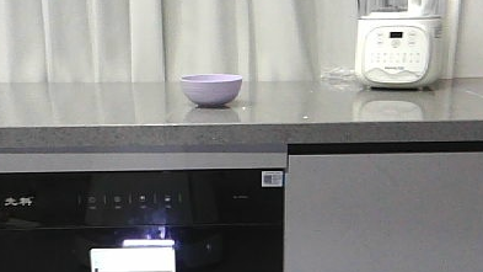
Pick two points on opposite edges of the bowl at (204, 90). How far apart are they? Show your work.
Physical size ≈ 11.5 cm
Opposite edges: (182, 90), (239, 90)
Size in the image = 239 − 182 = 57 px
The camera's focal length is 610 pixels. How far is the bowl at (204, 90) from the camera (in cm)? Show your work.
Depth = focal length × physical size ÷ size in the image = 610 × 11.5 ÷ 57 = 123.1 cm
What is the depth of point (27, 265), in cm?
118.8
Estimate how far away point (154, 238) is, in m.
1.179
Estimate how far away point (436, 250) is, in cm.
119.1
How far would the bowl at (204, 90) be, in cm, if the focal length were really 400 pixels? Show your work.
Depth = focal length × physical size ÷ size in the image = 400 × 11.5 ÷ 57 = 80.7 cm
